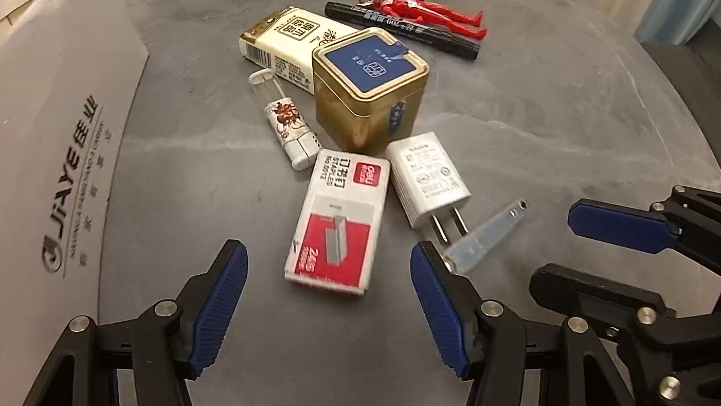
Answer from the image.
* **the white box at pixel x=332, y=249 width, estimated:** 3.7 cm.
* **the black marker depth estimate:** 24.3 cm.
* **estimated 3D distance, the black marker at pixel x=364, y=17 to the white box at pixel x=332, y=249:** 19.4 cm.
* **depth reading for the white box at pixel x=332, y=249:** 13.8 cm.
